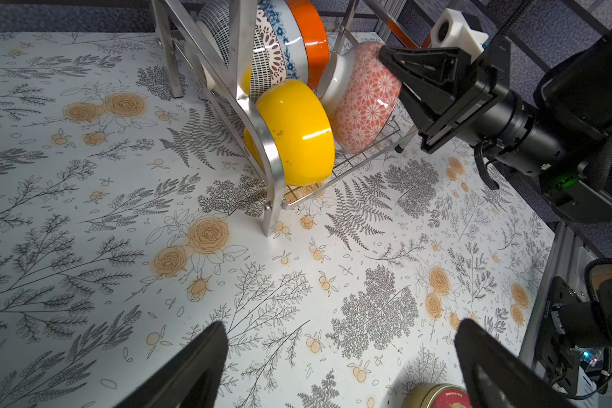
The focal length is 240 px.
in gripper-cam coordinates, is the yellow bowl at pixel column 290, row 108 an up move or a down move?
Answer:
up
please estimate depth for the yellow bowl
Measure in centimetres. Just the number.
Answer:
22.1
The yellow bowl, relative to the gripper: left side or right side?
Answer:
left
